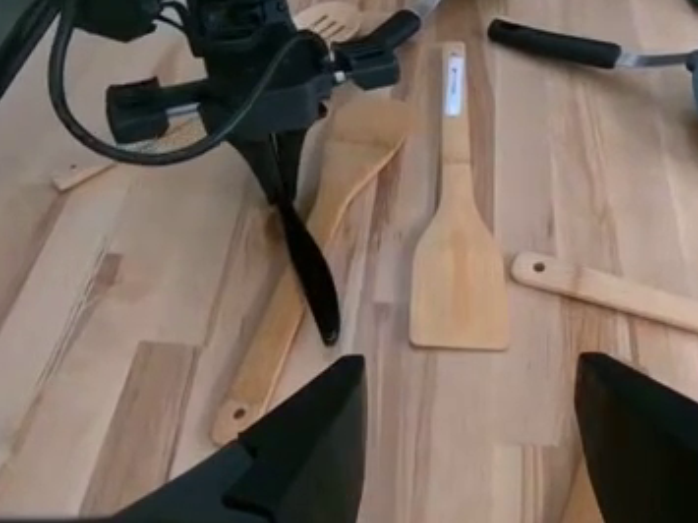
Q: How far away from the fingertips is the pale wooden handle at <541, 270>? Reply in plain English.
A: It measures 34 centimetres.
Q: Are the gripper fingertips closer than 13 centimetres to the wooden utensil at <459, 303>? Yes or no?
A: no
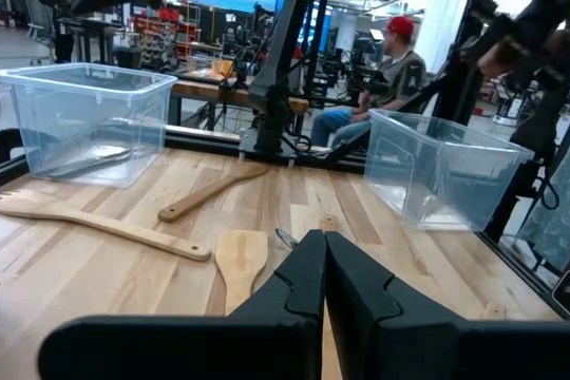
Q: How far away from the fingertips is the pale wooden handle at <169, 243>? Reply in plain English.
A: It measures 29 centimetres.
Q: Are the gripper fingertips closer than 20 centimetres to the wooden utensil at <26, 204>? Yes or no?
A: no
